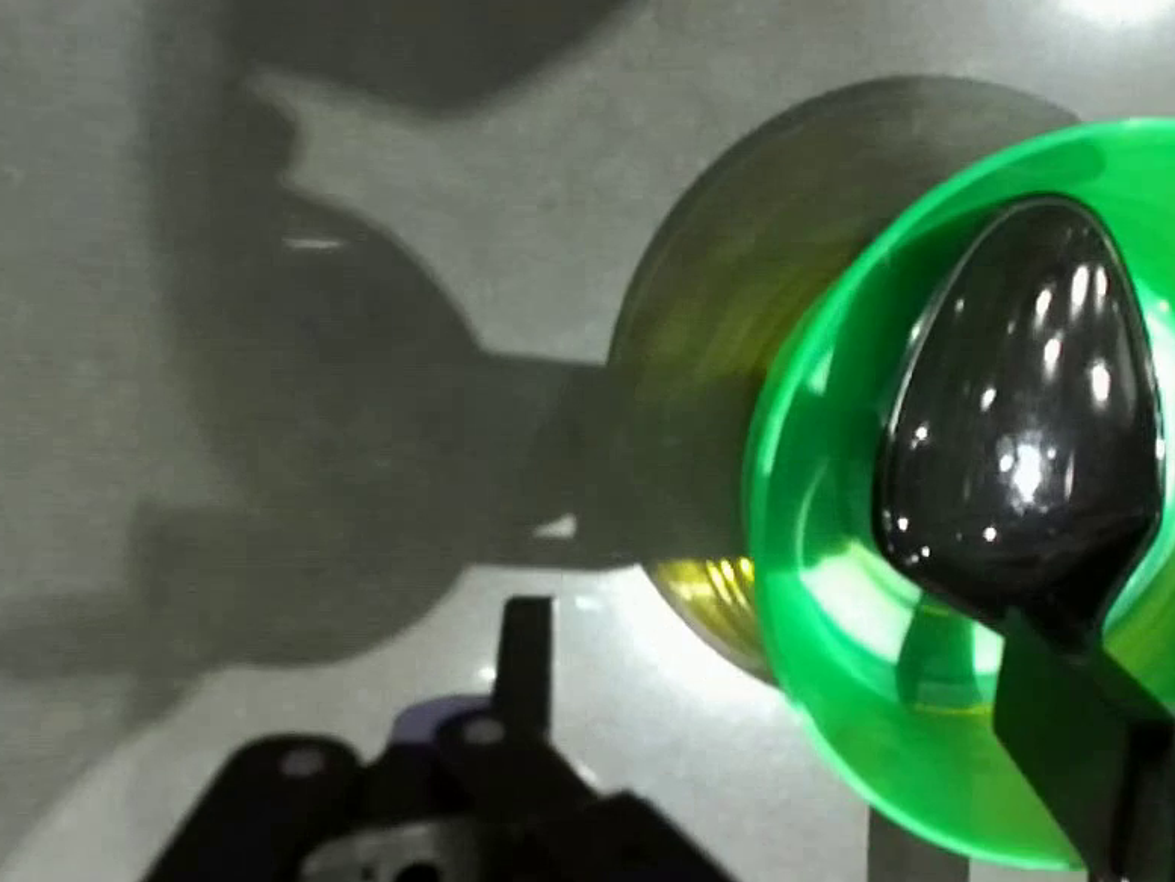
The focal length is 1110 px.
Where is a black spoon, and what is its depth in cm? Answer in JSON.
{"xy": [1018, 466], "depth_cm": 17.5}
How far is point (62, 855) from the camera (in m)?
0.212
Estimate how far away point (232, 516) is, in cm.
20.3
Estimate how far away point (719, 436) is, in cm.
21.1
